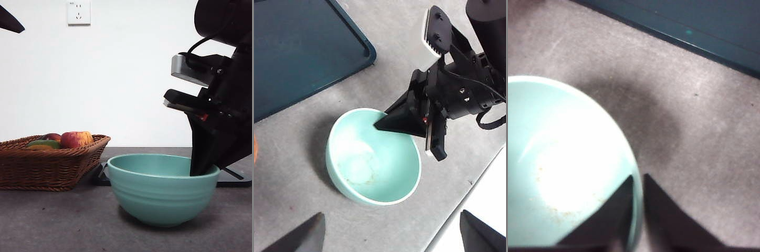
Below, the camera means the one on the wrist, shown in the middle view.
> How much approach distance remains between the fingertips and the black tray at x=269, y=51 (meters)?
0.291 m
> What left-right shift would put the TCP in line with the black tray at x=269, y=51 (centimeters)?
Left 16.2 cm
